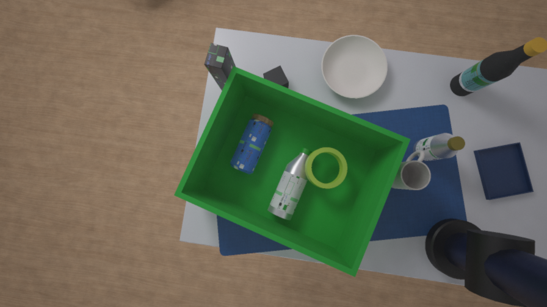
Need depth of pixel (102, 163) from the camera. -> around 1.514 metres
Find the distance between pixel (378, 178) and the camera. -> around 0.629 metres
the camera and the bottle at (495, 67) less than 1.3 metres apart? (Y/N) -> Y
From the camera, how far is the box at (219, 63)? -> around 0.575 metres
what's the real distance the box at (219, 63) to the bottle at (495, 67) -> around 0.590 metres
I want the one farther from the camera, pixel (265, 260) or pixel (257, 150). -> pixel (265, 260)
